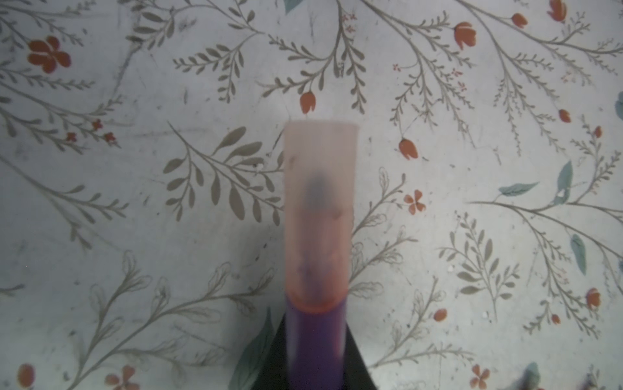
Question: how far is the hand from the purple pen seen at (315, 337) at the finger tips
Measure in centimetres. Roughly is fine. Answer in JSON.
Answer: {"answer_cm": 2}

